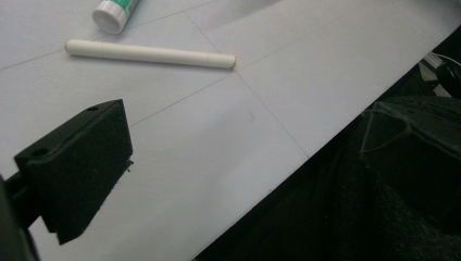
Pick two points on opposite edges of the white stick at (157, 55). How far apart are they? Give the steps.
Physical size ~ 14.5 cm
Endpoints: (65, 46), (235, 63)
Size in the image = sqrt((235 - 65)**2 + (63 - 46)**2) = 171 px
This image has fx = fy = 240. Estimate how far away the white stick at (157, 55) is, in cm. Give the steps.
Depth = focal length * physical size / size in the image = 240 * 14.5 / 171 = 20.4 cm
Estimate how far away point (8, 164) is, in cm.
15.5
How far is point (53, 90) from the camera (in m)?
0.18
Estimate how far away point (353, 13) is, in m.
0.32
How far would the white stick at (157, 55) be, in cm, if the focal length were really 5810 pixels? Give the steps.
Depth = focal length * physical size / size in the image = 5810 * 14.5 / 171 = 492.7 cm
